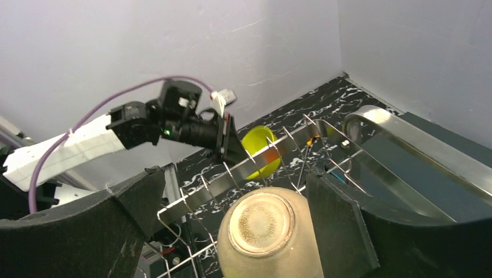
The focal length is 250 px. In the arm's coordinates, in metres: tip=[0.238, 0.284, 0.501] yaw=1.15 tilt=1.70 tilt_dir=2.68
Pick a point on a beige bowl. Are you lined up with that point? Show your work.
Beige bowl: pixel (267, 246)
Going straight down, the gripper lands at: (269, 236)
Offset right in the picture ≈ -0.002 m
Offset up in the picture ≈ -0.008 m
Picture right, in the arm's axes = (cos(yaw), sin(yaw)) = (cos(1.15), sin(1.15)) = (0.408, 0.913)
Picture up, in the arm's axes = (-sin(yaw), cos(yaw)) = (-0.913, 0.408)
Move = offset right × picture right + offset up × picture up = -0.002 × (0.408, 0.913) + (-0.008) × (-0.913, 0.408) = (0.006, -0.005) m
New position = tip + move = (0.238, 0.284) + (0.006, -0.005) = (0.244, 0.279) m
Length of the move = √(0.006² + (-0.005)²) = 0.008 m
Lined up (within 0.02 m)? 0.008 < 0.02, so yes
